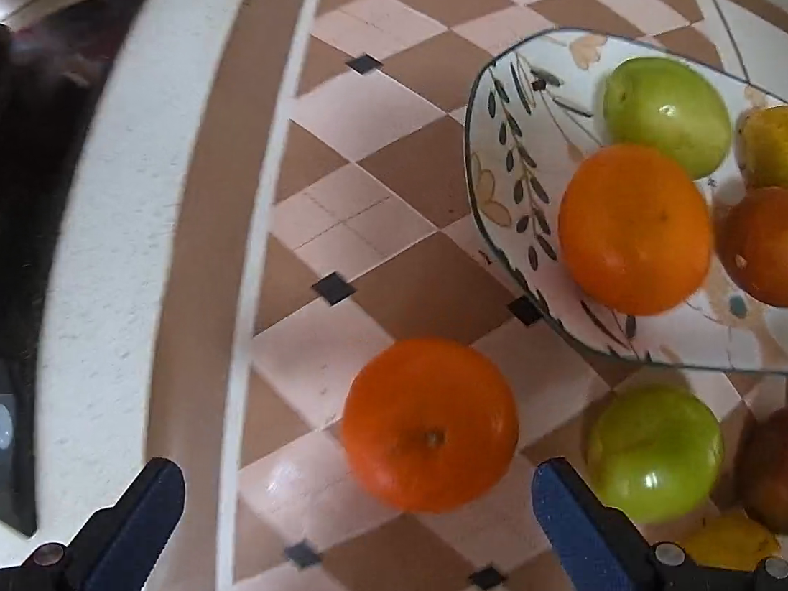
> Tell me the width of the glossy round orange at 430,428 in the real world. Use centimeters.
5.9 centimeters
> Tell me how far into the scene the glossy round orange at 430,428 sits, measured from the camera. Use centimeters.
13.1 centimeters
> I'd like to know the distance between the glossy round orange at 430,428 and the green apple at 658,441. Use centimeters.
8.1 centimeters
